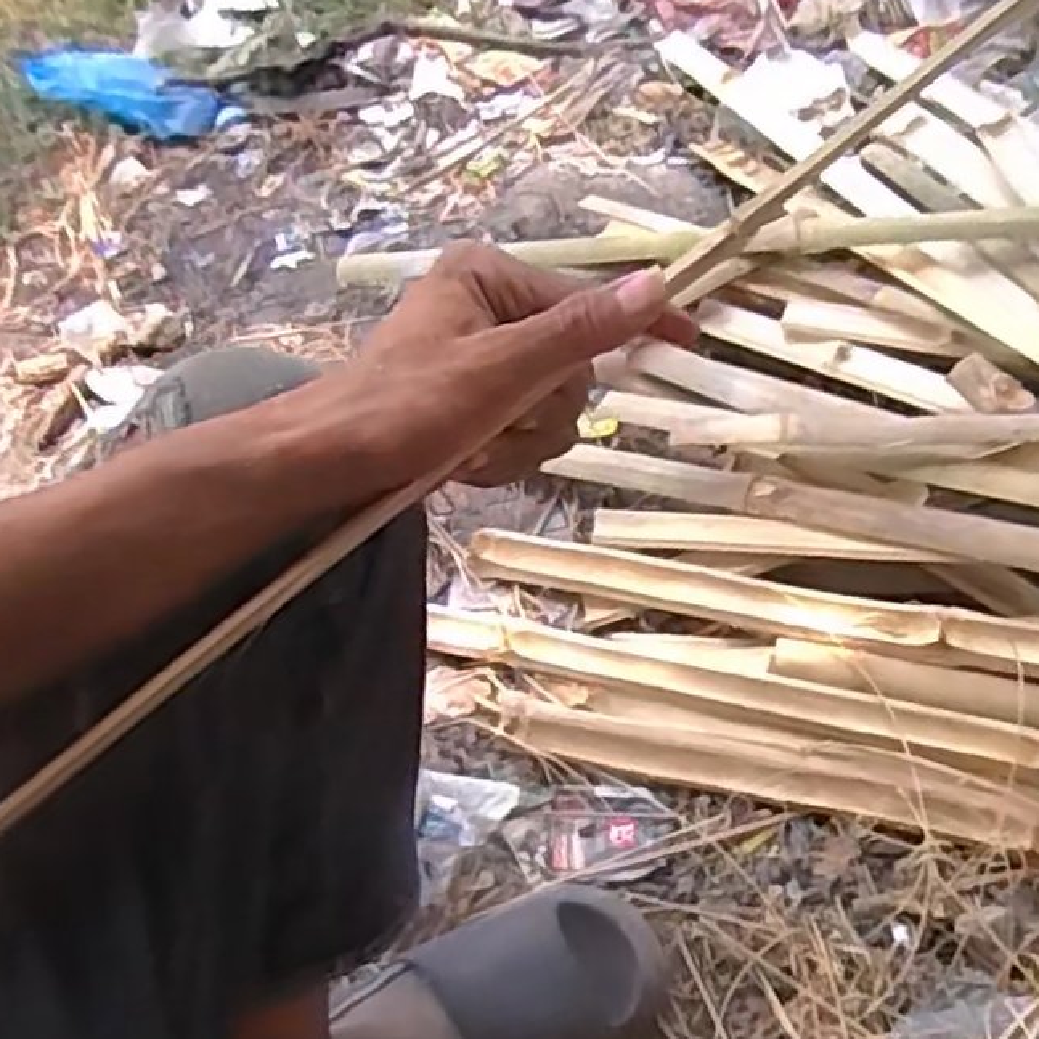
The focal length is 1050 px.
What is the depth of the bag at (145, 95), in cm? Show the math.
Endpoints: (26, 57), (220, 127)
Real span ≈ 25.0 cm
Span in pixels = √((220 - 26)² + (127 - 57)²) = 206 px
Distance from the camera = focal length × real span / span in pixels = 1050 × 25.0 / 206 = 127.4 cm
